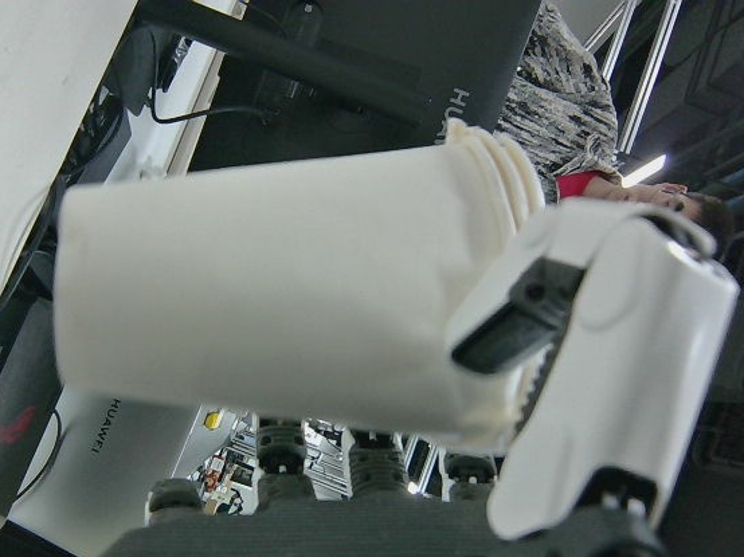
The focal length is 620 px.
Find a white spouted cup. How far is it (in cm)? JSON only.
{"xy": [289, 295], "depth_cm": 17.6}
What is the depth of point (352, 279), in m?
0.173
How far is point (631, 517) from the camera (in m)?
0.075
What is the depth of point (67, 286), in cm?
18.8
